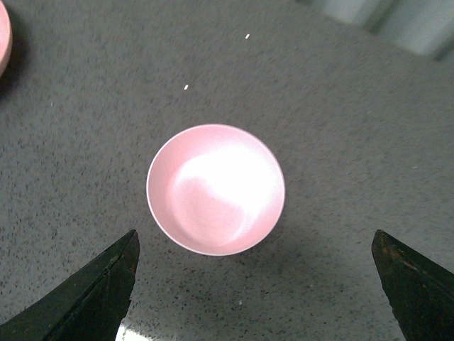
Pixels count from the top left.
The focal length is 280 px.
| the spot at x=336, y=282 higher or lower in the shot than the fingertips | lower |
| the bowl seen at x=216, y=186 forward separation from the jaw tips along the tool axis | 17.1cm |
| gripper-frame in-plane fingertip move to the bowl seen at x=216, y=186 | 1.9cm to the left / 8.8cm down |
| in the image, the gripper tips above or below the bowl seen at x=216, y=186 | below |
